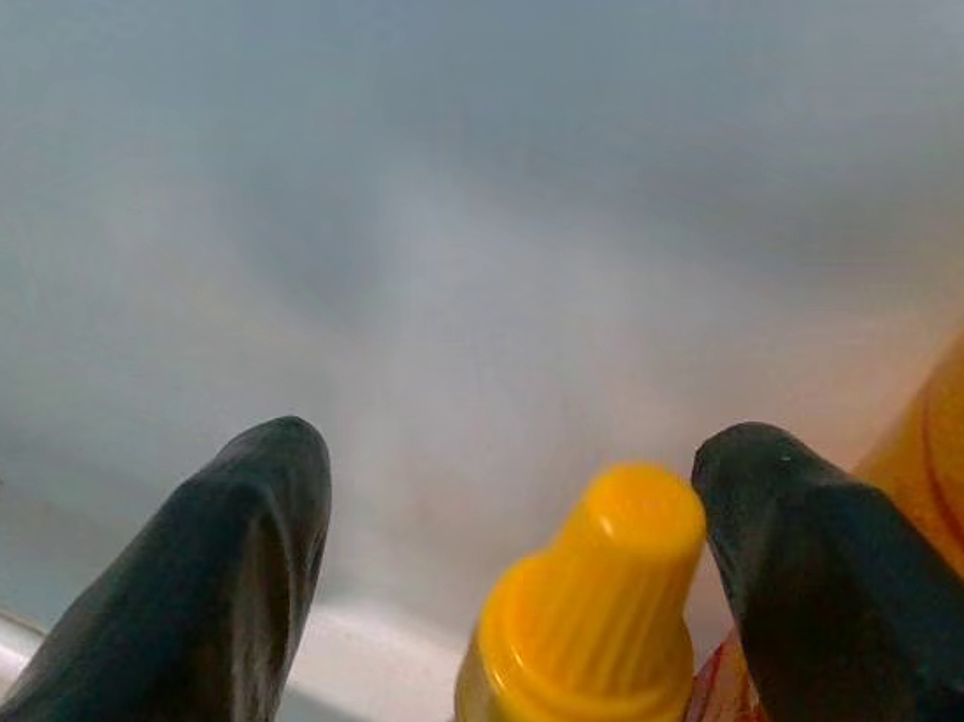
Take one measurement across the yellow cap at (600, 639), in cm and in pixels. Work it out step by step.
Real size ≈ 2.6 cm
Endpoints: (486, 600), (692, 671)
Apparent size = √((692 − 486)² + (671 − 600)²) = 218 px
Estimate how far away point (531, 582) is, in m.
0.080
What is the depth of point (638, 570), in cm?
7.4
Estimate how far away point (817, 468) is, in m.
0.078
